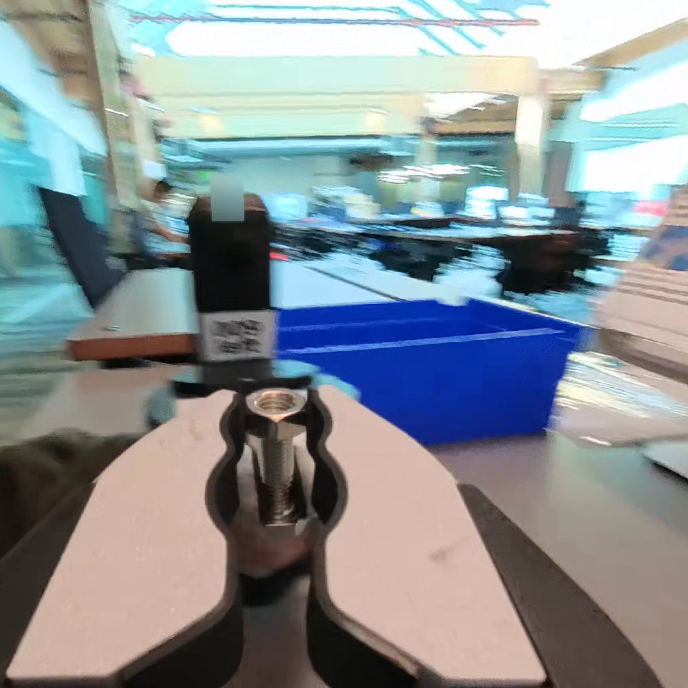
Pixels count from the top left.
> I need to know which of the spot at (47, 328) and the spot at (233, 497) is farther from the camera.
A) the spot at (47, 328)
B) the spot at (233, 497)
A) the spot at (47, 328)
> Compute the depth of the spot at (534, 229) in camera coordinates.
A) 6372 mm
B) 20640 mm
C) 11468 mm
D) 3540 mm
D) 3540 mm
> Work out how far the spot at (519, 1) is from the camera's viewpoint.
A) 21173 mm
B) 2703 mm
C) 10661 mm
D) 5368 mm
D) 5368 mm
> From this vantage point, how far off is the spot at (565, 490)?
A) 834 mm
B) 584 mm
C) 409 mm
C) 409 mm
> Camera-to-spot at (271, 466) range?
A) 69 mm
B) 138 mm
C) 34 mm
B) 138 mm
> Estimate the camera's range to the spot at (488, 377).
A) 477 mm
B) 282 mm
A) 477 mm
